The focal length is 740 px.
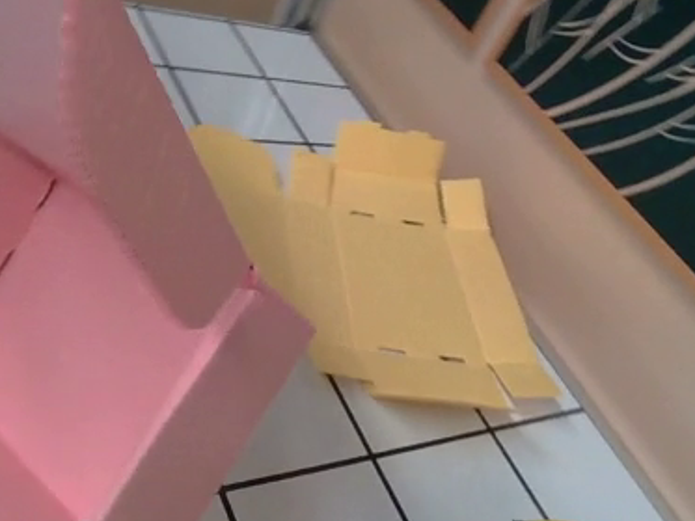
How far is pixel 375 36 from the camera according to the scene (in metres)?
0.80

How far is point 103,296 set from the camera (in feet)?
0.81

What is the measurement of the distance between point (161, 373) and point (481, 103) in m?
0.52

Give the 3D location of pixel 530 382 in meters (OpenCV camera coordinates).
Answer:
(0.123, 0.083, 0.506)

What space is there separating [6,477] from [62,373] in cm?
3.9

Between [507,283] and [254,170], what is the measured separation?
215 mm

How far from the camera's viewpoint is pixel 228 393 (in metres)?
0.21

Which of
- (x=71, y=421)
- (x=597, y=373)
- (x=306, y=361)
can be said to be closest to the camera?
(x=71, y=421)

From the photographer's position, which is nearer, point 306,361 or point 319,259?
point 306,361

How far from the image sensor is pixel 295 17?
0.87 metres

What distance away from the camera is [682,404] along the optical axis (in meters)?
0.53

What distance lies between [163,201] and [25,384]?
0.13 meters

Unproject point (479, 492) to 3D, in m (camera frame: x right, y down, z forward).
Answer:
(0.080, 0.141, 0.449)

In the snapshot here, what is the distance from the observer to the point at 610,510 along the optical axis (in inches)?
19.13

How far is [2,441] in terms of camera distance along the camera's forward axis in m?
0.25

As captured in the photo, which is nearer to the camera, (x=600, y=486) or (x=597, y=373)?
(x=600, y=486)

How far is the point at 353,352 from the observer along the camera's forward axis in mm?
484

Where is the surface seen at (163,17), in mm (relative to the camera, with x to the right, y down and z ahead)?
(-180, -236, 712)

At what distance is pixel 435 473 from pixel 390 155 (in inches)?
11.21

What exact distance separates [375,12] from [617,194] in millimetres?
353

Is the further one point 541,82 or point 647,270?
point 541,82

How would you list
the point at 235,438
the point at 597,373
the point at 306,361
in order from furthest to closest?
the point at 597,373 > the point at 306,361 > the point at 235,438

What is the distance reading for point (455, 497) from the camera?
438 millimetres
